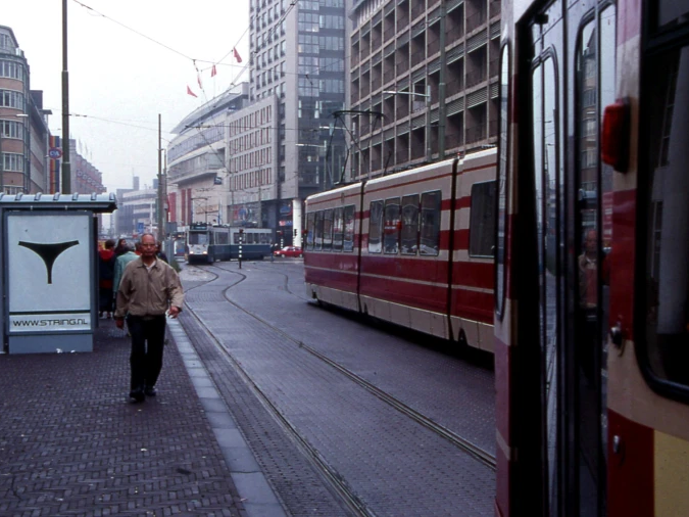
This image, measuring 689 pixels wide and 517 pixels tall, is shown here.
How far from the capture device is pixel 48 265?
13.7 metres

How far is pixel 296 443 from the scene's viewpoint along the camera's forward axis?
803cm

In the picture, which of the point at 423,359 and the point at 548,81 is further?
the point at 423,359

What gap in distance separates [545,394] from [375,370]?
8750 millimetres

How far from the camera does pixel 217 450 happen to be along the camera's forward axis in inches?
294

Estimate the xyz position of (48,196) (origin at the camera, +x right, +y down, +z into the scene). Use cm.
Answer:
(-426, -89, 1397)

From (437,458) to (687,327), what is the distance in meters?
5.39

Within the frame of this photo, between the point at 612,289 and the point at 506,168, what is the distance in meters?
1.77

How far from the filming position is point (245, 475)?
6.74 meters

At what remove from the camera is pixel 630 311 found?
2.48 metres

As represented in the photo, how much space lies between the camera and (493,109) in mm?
42875

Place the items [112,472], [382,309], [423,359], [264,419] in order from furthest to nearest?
1. [382,309]
2. [423,359]
3. [264,419]
4. [112,472]

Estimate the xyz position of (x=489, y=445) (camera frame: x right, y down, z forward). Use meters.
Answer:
(1.19, 1.53, 7.88)

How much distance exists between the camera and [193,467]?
6878 mm

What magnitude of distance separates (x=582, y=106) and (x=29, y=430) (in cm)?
630

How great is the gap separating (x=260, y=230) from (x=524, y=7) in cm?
7110

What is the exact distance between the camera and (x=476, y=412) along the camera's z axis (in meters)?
9.41

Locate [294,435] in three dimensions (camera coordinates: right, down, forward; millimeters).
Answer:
(-434, 1536, 8378)

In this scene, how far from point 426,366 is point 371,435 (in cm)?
466

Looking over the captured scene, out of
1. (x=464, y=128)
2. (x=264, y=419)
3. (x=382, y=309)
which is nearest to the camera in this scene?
(x=264, y=419)

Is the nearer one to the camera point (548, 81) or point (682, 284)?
point (682, 284)

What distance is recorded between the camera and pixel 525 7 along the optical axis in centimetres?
403

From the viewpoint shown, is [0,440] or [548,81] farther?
[0,440]
